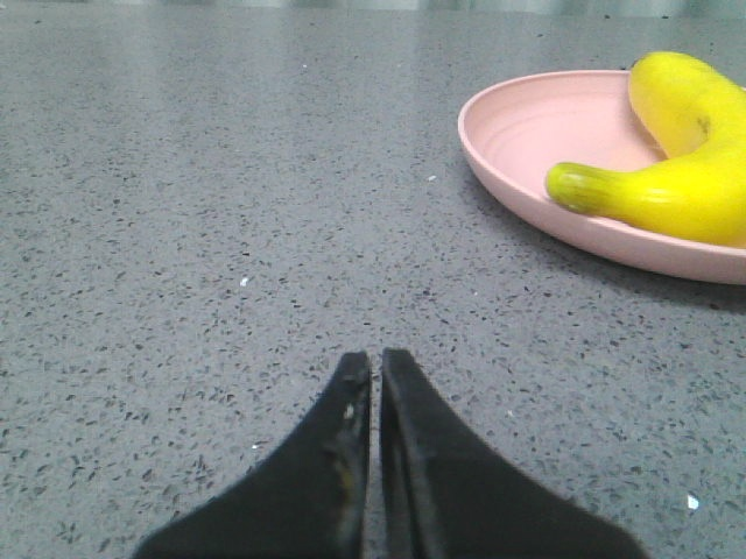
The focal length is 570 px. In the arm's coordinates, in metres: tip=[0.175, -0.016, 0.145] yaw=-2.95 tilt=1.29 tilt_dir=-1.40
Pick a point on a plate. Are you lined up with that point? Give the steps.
Plate: at (525, 140)
Going straight down, the gripper lands at: (358, 520)
Gap right in the picture: about 0.086 m
Gap up in the picture: about 0.214 m
Picture right, in the arm's axes = (cos(yaw), sin(yaw)) = (cos(-2.95), sin(-2.95)) = (-0.982, -0.190)
Picture up, in the arm's axes = (-sin(yaw), cos(yaw)) = (0.190, -0.982)
Move = gap right * picture right + gap up * picture up = 0.086 * (-0.982, -0.190) + 0.214 * (0.190, -0.982) = (-0.044, -0.226) m
Target = tip + move = (0.175, -0.016) + (-0.044, -0.226) = (0.131, -0.242) m
Length of the move = sqrt((-0.044)^2 + (-0.226)^2) = 0.230 m
Lined up (within 0.02 m)? 0.230 >= 0.02, so no
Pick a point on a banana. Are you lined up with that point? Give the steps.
Banana: at (669, 186)
Going straight down, the gripper lands at: (358, 520)
Gap right in the picture: about 0.103 m
Gap up in the picture: about 0.101 m
Picture right, in the arm's axes = (cos(yaw), sin(yaw)) = (cos(-2.95), sin(-2.95)) = (-0.982, -0.190)
Picture up, in the arm's axes = (-sin(yaw), cos(yaw)) = (0.190, -0.982)
Move = gap right * picture right + gap up * picture up = 0.103 * (-0.982, -0.190) + 0.101 * (0.190, -0.982) = (-0.082, -0.119) m
Target = tip + move = (0.175, -0.016) + (-0.082, -0.119) = (0.093, -0.135) m
Length of the move = sqrt((-0.082)^2 + (-0.119)^2) = 0.145 m
Lined up (within 0.02 m)? 0.145 >= 0.02, so no
